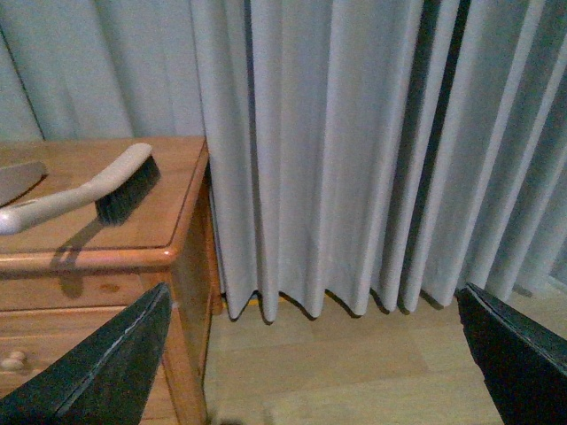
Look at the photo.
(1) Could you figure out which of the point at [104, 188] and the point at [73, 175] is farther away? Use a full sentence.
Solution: When the point at [104, 188] and the point at [73, 175] are compared by camera distance, the farther is the point at [73, 175].
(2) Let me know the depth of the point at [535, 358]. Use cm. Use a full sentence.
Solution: The camera sees the point at [535, 358] at a depth of 7.3 cm.
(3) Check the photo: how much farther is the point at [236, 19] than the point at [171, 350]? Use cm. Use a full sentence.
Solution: The extra depth of the point at [236, 19] over the point at [171, 350] is 13.4 cm.
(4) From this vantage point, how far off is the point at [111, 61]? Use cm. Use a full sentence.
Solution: The point at [111, 61] lies at roughly 65.0 cm from the camera.
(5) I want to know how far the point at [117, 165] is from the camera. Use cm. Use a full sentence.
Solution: As far as I can tell, the point at [117, 165] is 46.1 cm from the camera.
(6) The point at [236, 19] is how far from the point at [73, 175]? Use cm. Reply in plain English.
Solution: Straight-line distance, the point at [73, 175] to the point at [236, 19]: 38.7 cm.
